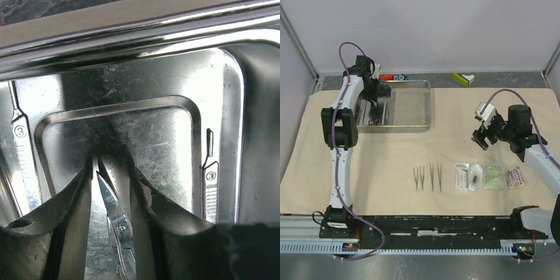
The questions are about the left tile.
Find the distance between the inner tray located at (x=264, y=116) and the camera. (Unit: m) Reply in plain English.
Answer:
The depth of the inner tray located at (x=264, y=116) is 0.131m.
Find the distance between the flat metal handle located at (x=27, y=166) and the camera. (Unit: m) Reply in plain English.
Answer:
The depth of the flat metal handle located at (x=27, y=166) is 0.143m.
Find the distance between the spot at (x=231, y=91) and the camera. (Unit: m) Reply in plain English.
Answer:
The depth of the spot at (x=231, y=91) is 0.141m.
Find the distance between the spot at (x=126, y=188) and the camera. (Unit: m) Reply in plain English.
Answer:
The depth of the spot at (x=126, y=188) is 0.156m.
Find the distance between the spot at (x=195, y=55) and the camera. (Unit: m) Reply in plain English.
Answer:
The depth of the spot at (x=195, y=55) is 0.129m.
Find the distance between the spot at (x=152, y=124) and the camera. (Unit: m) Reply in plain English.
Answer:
The depth of the spot at (x=152, y=124) is 0.142m.
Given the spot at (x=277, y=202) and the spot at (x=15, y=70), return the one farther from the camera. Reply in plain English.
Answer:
Depth comparison of the spot at (x=277, y=202) and the spot at (x=15, y=70): the farther is the spot at (x=277, y=202).
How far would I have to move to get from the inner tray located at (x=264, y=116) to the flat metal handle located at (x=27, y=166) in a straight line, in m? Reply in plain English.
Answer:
Going straight from the inner tray located at (x=264, y=116) to the flat metal handle located at (x=27, y=166) covers 0.131m.
